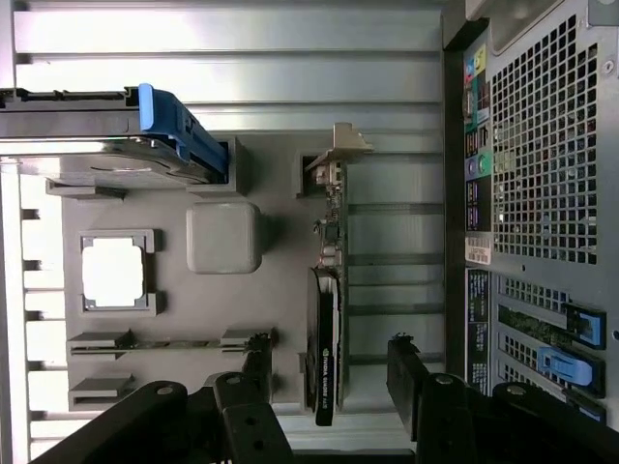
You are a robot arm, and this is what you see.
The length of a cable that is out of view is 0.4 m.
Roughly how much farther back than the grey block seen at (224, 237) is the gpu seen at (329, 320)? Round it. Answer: Around 7 centimetres deeper.
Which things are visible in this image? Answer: The image shows a grey board with computer parts, including an upright circuit card, a drive-like unit with a blue end, a shiny square part and a rounded grey block, along with a metal computer case and black gripper fingers.
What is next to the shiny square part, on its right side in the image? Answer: A rounded, pale grey block is to the right of the shiny square part.
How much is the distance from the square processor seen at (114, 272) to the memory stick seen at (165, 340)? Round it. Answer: Roughly 6 centimetres in a straight line.
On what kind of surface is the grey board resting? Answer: The grey board is resting on a ridged, silver-coloured surface with parallel slats.
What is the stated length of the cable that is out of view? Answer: 0.4 m
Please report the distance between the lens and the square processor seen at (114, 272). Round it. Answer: It's roughly 27 centimetres from the lens.
